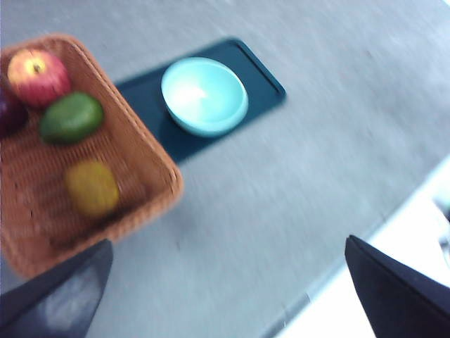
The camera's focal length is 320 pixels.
Work out how far the red apple is from the camera's viewpoint. Report lengths in centimeters. Tell me briefly. Estimated at 38 centimeters.
Distance, the yellowish fruit seen at [92, 188] to the red apple seen at [37, 76]? Report lengths in centimeters. Tell me briefly. Around 15 centimeters.
how long is the thing, the green fruit seen at [70, 117]
Report lengths in centimeters. Tell me briefly. Around 8 centimeters long.
Find the true width of the green fruit seen at [70, 117]. Report lengths in centimeters. Tell me briefly. Around 5 centimeters, I'd say.
How far apart are the dark purple fruit seen at [10, 113] and the wicker basket seen at [151, 158] in real space, point to point? Report lengths in centimeters. Tell me briefly. 18 centimeters or so.
Estimate the red apple's real width, not how big it looks in the image. Report lengths in centimeters. Tell me briefly. Just about 7 centimeters.
Depth reading at the wicker basket? Report lengths in centimeters. Tell me briefly. That's 40 centimeters.
